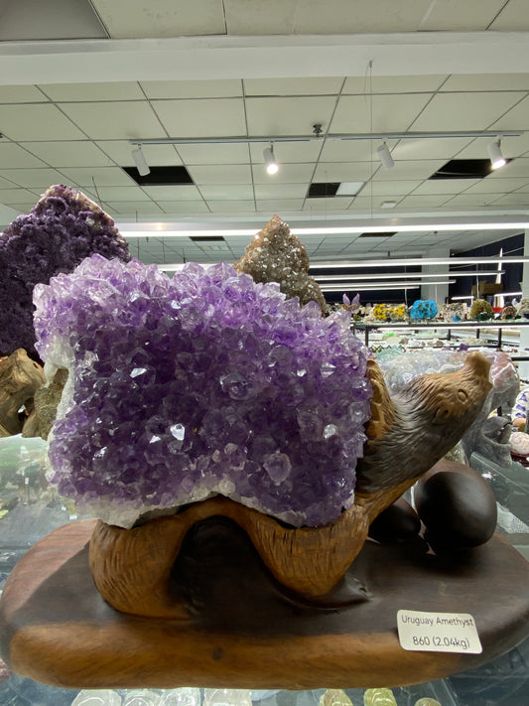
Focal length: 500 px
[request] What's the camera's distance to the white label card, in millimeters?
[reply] 257 mm
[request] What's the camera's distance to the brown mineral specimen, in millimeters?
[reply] 416 mm
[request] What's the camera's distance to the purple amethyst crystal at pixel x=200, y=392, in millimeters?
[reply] 239 mm
